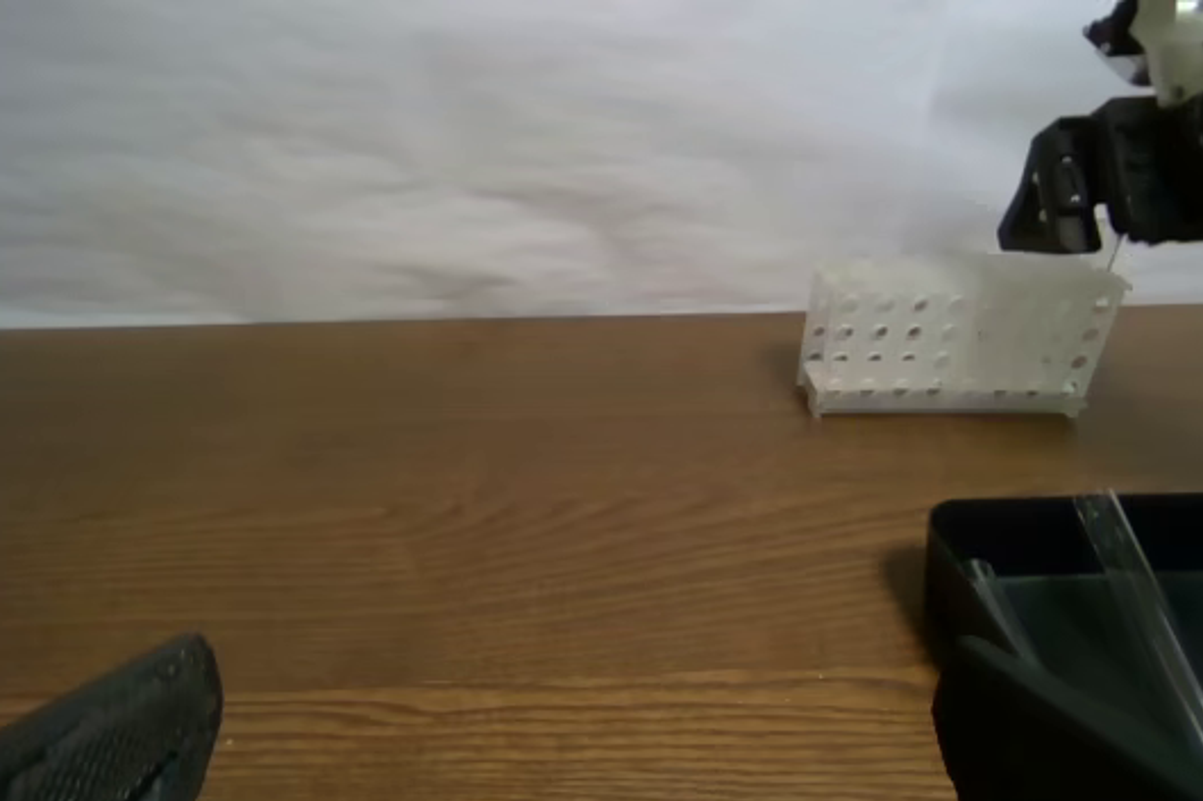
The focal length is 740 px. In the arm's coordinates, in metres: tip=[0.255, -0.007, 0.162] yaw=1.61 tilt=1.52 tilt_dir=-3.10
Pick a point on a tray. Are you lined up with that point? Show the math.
Tray: pixel (1133, 566)
Going straight down, the gripper lands: below the picture
Offset right in the picture ≈ 0.254 m
Offset up in the picture ≈ 0.202 m
Picture right, in the arm's axes = (cos(yaw), sin(yaw)) = (cos(1.61), sin(1.61)) = (-0.039, 0.999)
Picture up, in the arm's axes = (-sin(yaw), cos(yaw)) = (-0.999, -0.039)
Move = offset right * picture right + offset up * picture up = 0.254 * (-0.039, 0.999) + 0.202 * (-0.999, -0.039) = (-0.212, 0.246) m
Goal = tip + move = (0.255, -0.007) + (-0.212, 0.246) = (0.043, 0.239) m
Distance to move = sqrt((-0.212)^2 + 0.246^2) = 0.325 m
Lined up (within 0.02 m)? 0.325 >= 0.02, so no
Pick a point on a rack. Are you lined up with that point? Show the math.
Rack: pixel (961, 343)
Going straight down, the gripper lands: below the picture
Offset right in the picture ≈ 0.231 m
Offset up in the picture ≈ 0.363 m
Picture right, in the arm's axes = (cos(yaw), sin(yaw)) = (cos(1.61), sin(1.61)) = (-0.039, 0.999)
Picture up, in the arm's axes = (-sin(yaw), cos(yaw)) = (-0.999, -0.039)
Move = offset right * picture right + offset up * picture up = 0.231 * (-0.039, 0.999) + 0.363 * (-0.999, -0.039) = (-0.372, 0.217) m
Goal = tip + move = (0.255, -0.007) + (-0.372, 0.217) = (-0.117, 0.210) m
Distance to move = sqrt((-0.372)^2 + 0.217^2) = 0.431 m
Lined up (within 0.02 m)? 0.431 >= 0.02, so no
